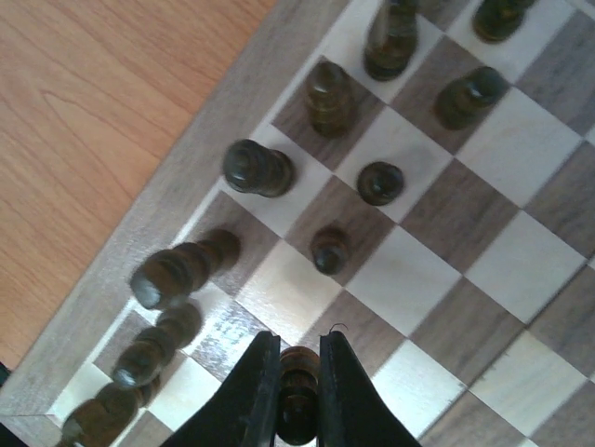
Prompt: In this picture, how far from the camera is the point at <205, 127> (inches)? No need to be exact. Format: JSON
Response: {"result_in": 5}

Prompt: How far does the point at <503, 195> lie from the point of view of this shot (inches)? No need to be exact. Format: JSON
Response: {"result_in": 5}

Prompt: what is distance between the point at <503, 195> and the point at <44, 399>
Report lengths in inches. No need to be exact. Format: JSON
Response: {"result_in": 8}

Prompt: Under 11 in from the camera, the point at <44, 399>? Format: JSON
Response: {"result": true}

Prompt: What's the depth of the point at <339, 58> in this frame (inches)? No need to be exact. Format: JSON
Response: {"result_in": 5}

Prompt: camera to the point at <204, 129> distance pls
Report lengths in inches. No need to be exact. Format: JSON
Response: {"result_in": 5}

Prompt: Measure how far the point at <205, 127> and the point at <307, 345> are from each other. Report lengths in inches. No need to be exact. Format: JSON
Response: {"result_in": 4}

